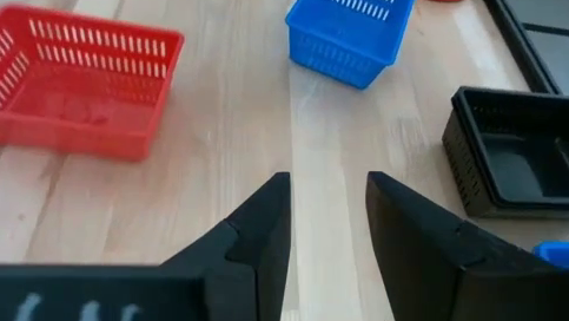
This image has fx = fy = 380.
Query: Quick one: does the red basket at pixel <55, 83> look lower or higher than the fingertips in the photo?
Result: higher
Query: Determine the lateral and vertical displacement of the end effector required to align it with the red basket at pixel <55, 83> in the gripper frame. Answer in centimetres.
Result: 22.5 centimetres left / 3.1 centimetres down
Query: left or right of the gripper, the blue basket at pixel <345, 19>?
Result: right
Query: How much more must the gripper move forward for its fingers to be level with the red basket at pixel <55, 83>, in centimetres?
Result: approx. 23.8 centimetres
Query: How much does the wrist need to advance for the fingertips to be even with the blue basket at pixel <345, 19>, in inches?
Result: approx. 15.7 inches
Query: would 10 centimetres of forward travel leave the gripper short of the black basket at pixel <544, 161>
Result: yes
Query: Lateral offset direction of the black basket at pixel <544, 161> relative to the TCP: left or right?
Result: right
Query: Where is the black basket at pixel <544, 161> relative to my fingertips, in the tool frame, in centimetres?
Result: 24.4 centimetres right / 11.4 centimetres down / 24.7 centimetres forward
